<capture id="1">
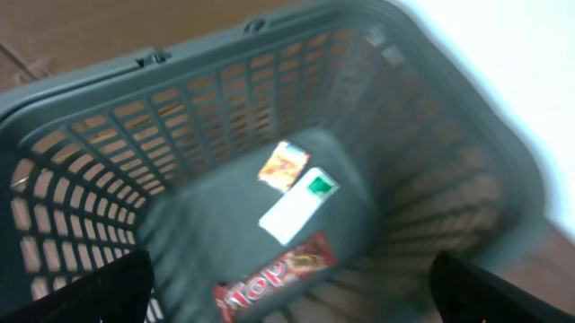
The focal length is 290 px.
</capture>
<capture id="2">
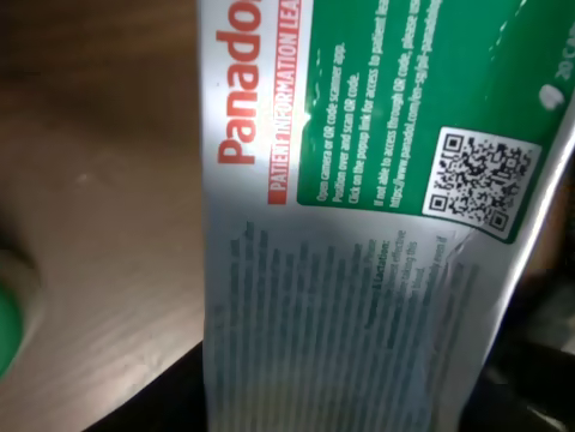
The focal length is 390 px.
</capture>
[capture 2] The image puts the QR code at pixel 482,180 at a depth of 5.2 centimeters.
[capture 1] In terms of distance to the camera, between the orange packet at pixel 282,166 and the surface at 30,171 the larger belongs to the orange packet at pixel 282,166.
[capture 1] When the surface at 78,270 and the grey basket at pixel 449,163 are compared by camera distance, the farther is the grey basket at pixel 449,163.
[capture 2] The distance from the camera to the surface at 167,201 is 28.2 centimeters.
